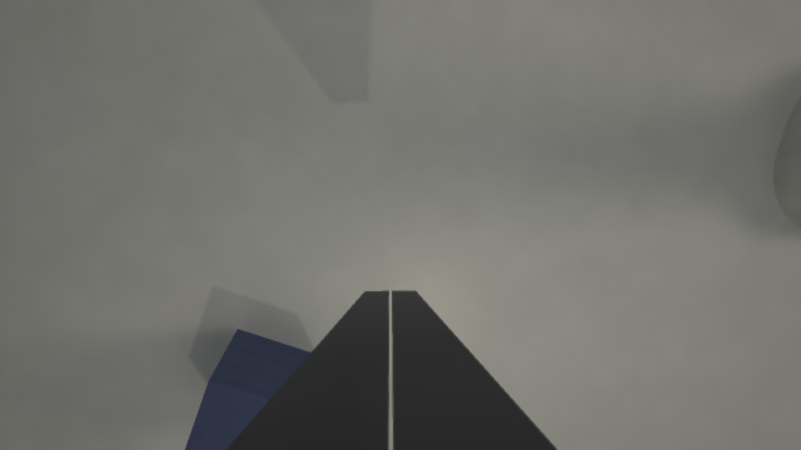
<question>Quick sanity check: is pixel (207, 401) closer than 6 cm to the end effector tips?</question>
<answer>no</answer>
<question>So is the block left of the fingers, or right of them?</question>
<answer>left</answer>
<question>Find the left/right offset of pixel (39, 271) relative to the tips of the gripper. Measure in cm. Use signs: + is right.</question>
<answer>-18.2</answer>
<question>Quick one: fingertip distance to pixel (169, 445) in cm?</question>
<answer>21.5</answer>
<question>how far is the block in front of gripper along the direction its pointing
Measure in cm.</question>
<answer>5.5</answer>
